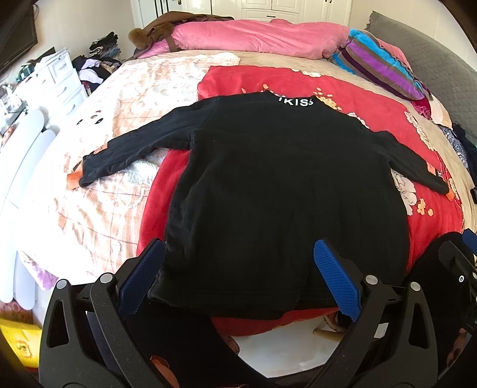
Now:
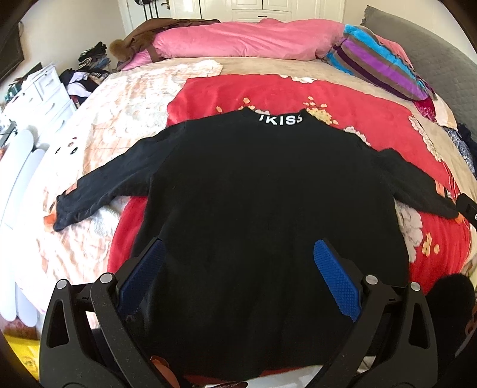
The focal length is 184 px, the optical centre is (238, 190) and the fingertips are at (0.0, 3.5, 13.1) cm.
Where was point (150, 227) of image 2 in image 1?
[194, 170]
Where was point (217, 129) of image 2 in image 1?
[245, 104]
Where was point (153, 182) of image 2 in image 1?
[195, 136]
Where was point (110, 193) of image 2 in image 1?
[150, 145]
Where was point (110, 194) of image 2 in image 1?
[149, 147]
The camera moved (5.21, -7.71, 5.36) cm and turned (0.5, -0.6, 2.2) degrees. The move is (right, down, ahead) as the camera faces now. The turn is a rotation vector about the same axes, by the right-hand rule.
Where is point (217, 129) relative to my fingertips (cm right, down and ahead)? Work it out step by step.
Same point in image 1: (245, 104)
Lens distortion: small
Without the rotation = (245, 104) rotated by (-0.5, 0.6, -2.2) degrees = (244, 106)
Parallax in x = 244 − 217 = 27 px
Pixels from centre = 244 − 238 = 6 px
Depth = (focal length × move right − pixels from centre × move ahead) ÷ parallax = (184 × 5.21 − 6 × 5.36) ÷ 27 = (958.64 − 32.16) ÷ 27 = 926.48 ÷ 27 = 34.3 cm
Right of the camera ≈ -4.0 cm
Down from the camera ≈ -11.7 cm
From the fingertips = (right, down, depth) − fingertips = (-4.0, -11.7, 34.3) − (0.0, 3.5, 13.1) = (-4.0, -15.2, 21.2) cm
Would the fingertips close on that exact spot? no
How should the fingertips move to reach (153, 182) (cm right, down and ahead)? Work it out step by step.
Same point in image 1: (195, 136)
Lens distortion: too large to triangulate
Estimated depth ≈ 25.7 cm
Right of the camera ≈ -12.8 cm
Down from the camera ≈ -1.2 cm
From the fingertips = (right, down, depth) − fingertips = (-12.8, -1.2, 25.7) − (0.0, 3.5, 13.1) = (-12.8, -4.7, 12.6) cm
Would the fingertips close on that exact spot? no
